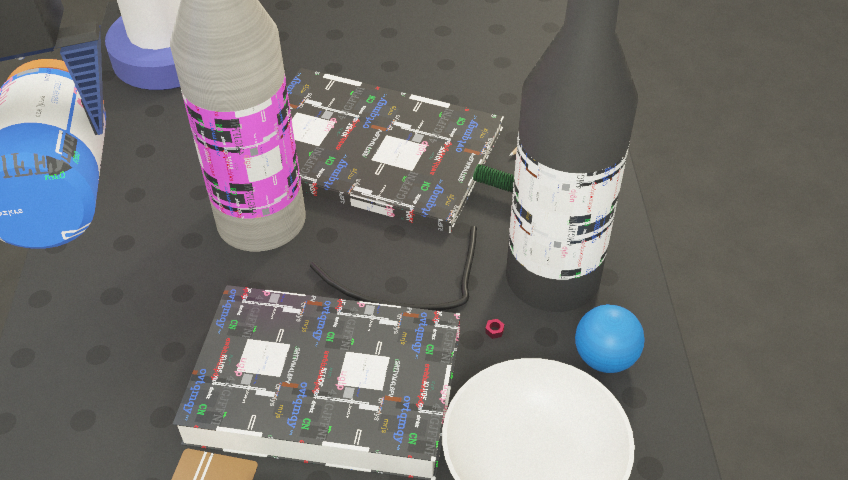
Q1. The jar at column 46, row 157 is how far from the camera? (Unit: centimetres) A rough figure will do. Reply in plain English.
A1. That's 54 cm.

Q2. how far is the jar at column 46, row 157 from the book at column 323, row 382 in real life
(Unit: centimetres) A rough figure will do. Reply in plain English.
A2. About 24 cm, straight-line.

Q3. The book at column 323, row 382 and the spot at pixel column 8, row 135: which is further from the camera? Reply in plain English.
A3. Farther: the book at column 323, row 382

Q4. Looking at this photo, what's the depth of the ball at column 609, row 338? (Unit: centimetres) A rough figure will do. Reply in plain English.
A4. It's roughly 65 cm from the lens.

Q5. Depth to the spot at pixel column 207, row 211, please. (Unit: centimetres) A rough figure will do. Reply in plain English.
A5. About 80 cm from the camera.

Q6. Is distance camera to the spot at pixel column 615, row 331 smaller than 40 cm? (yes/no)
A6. no

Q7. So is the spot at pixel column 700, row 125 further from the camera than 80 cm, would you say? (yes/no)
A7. yes

